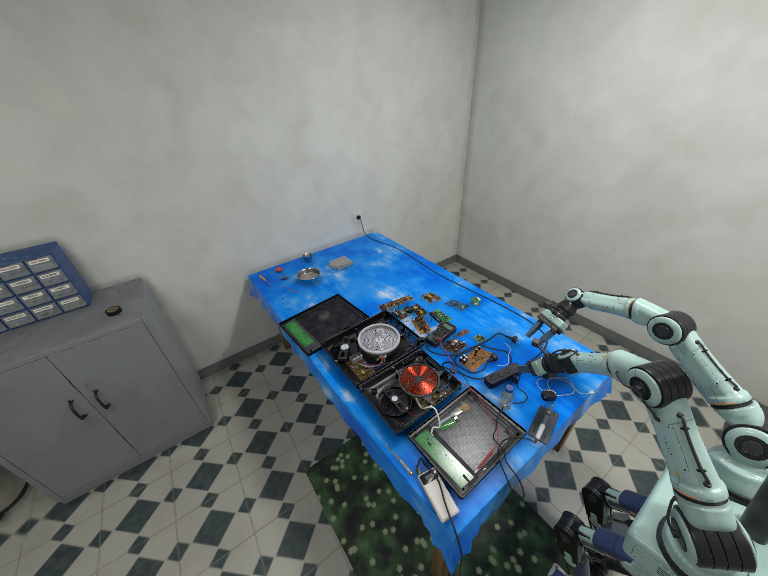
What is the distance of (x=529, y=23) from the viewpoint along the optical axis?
207.7cm

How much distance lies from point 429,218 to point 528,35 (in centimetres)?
146.4

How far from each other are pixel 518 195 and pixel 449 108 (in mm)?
914

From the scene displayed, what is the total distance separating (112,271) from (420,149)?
7.325ft

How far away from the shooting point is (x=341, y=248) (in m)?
2.379

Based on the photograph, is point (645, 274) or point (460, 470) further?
point (645, 274)

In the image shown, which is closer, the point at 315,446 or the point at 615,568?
the point at 615,568

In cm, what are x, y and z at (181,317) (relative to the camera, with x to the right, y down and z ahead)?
(-131.1, 19.1, 200.5)

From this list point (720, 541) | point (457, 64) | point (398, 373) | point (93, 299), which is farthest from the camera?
point (457, 64)

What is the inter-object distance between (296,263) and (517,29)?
224.5 centimetres

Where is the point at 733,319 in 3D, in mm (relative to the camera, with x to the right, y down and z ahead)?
(2025, 182, 1793)

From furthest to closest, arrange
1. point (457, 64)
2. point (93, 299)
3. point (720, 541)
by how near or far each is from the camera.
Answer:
point (457, 64) → point (93, 299) → point (720, 541)

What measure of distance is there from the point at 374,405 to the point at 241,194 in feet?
4.896

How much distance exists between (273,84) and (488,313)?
1.747 metres

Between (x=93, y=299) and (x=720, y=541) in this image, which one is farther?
(x=93, y=299)

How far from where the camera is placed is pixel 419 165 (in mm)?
2608

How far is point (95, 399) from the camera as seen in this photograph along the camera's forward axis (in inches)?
58.55

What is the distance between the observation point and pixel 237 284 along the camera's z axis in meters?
2.129

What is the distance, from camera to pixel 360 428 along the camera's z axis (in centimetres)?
120.1

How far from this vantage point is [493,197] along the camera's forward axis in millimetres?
2804

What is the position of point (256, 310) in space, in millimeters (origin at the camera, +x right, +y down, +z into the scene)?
(-949, 167, 2303)

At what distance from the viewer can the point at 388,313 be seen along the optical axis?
162.9 cm

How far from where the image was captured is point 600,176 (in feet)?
6.788
